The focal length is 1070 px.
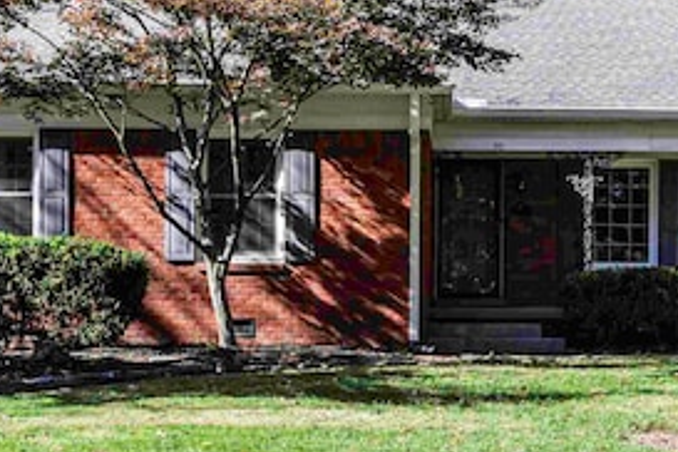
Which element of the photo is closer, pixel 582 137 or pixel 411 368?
pixel 411 368

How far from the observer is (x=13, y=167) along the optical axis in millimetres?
14132

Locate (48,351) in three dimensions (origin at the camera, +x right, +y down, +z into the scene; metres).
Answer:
(-3.04, 1.33, 11.64)

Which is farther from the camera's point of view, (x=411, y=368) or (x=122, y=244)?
(x=122, y=244)

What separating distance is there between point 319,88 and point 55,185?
4.44 meters

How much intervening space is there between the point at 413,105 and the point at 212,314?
3597 millimetres

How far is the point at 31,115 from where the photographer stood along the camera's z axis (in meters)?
12.1

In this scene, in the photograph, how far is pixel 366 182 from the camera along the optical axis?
13.2 metres

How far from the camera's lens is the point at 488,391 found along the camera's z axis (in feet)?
29.5

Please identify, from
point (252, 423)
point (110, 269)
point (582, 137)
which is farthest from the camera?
point (582, 137)

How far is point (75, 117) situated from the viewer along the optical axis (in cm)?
1290

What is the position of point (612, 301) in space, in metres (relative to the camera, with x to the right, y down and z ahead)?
(3.27, 0.91, 12.57)

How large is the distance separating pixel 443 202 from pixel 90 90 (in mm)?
5698

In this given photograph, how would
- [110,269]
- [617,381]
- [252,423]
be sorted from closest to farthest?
[252,423]
[617,381]
[110,269]

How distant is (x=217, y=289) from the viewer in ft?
37.4

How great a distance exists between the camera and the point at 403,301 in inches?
519

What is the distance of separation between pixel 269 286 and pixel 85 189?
8.48ft

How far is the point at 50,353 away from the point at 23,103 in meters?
3.54

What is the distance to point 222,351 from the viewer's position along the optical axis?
11.2m

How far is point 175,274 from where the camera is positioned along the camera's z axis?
530 inches

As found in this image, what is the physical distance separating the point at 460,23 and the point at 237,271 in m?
4.28

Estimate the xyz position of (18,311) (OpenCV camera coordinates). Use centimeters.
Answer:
(-342, 93, 1192)

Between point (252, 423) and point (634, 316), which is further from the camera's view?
point (634, 316)
